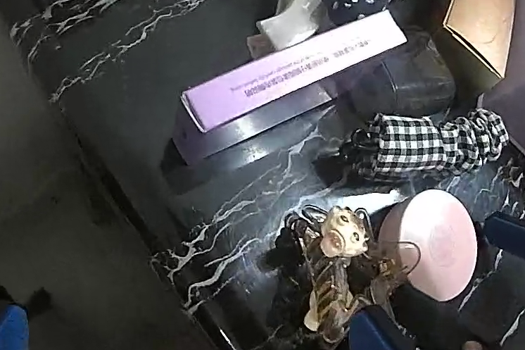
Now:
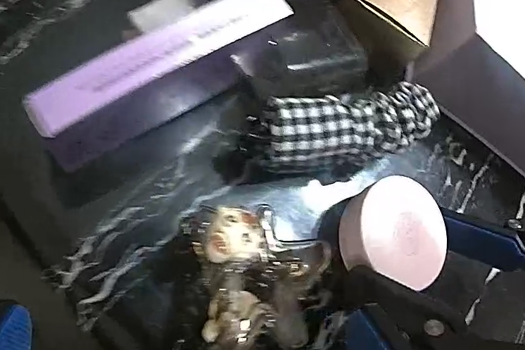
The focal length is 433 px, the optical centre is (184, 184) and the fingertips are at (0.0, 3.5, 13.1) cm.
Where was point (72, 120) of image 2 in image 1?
[226, 119]
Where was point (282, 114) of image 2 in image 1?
[389, 130]
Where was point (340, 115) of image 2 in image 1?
[432, 135]
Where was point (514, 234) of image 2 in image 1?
out of view
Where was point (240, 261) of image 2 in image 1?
[347, 257]
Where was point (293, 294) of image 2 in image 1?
[385, 290]
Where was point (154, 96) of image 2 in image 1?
[286, 102]
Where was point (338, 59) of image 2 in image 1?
[432, 84]
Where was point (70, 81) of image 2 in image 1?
[223, 82]
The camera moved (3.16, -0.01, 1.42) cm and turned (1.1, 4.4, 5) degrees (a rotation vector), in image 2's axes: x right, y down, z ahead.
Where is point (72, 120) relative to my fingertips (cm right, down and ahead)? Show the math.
Match in image 1: (226, 119)
Lens distortion: small
Without the rotation = (226, 119) rotated by (-1.1, -4.4, -5) degrees = (187, 126)
Shift in x = 187 - 72 = 115 px
Pixels from centre = 187 - 184 = 3 px
Depth = (focal length * move right - pixels from centre * move ahead) / shift = (433 * 3.16 - 3 * 1.42) / 115 = (1368.28 - 4.26) / 115 = 1364.02 / 115 = 11.9 cm
Right of the camera = (x - centre x) * depth / focal length = (72 - 184) * 11.9 / 433 = -3.1 cm
Down from the camera = (y - centre y) * depth / focal length = (120 - 184) * 11.9 / 433 = -1.8 cm
From the fingertips = (right, down, depth) - fingertips = (-3.1, -1.8, 11.9) - (0.0, 3.5, 13.1) = (-3.1, -5.3, -1.2) cm
If I closed now, would that point be between the fingertips? no
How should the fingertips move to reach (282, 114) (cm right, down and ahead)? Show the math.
Match in image 1: (389, 130)
Lens distortion: too large to triangulate
Estimated depth: about 14.8 cm
Right of the camera = (x - centre x) * depth / focal length = (282 - 184) * 14.8 / 433 = 3.3 cm
Down from the camera = (y - centre y) * depth / focal length = (114 - 184) * 14.8 / 433 = -2.4 cm
From the fingertips = (right, down, depth) - fingertips = (3.3, -2.4, 14.8) - (0.0, 3.5, 13.1) = (3.3, -5.9, 1.7) cm
If I closed now, would that point be between the fingertips? no
